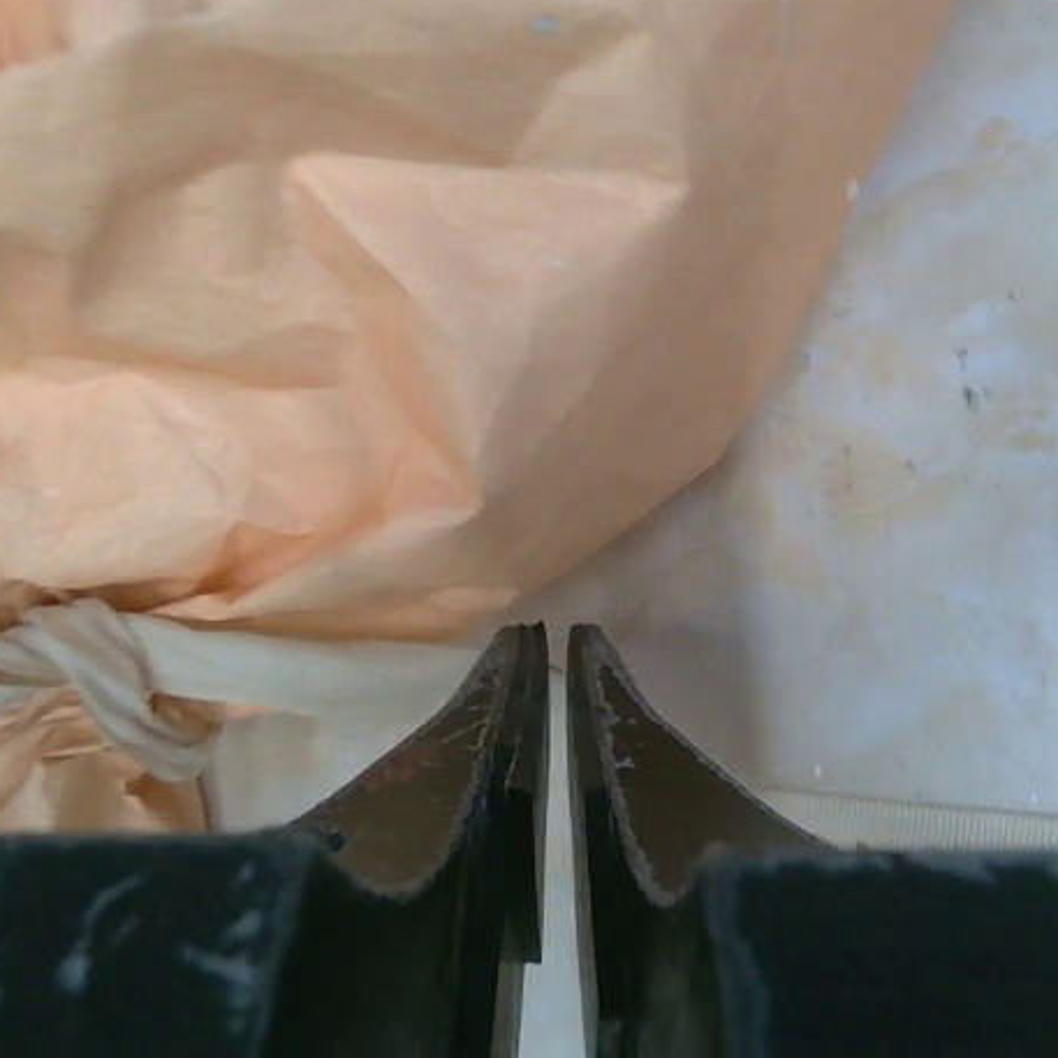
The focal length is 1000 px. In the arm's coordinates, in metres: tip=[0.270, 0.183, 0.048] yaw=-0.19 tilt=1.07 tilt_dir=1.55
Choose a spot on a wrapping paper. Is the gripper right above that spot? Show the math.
Wrapping paper: at (288, 253)
Going straight down, the gripper lands at: (613, 654)
Error right in the image ≈ -0.022 m
Error up in the image ≈ 0.048 m
Image right, in the arm's axes = (cos(yaw), sin(yaw)) = (cos(-0.19), sin(-0.19)) = (0.982, -0.189)
Image up, in the arm's axes = (-sin(yaw), cos(yaw)) = (0.189, 0.982)
Move = error right · image right + error up · image up = -0.022 · (0.982, -0.189) + 0.048 · (0.189, 0.982) = (-0.013, 0.051) m
Goal = tip + move = (0.270, 0.183) + (-0.013, 0.051) = (0.257, 0.234) m
Distance to move = √((-0.013)² + 0.051²) = 0.053 m
Lined up (within 0.02 m)? 0.053 ≥ 0.02, so no
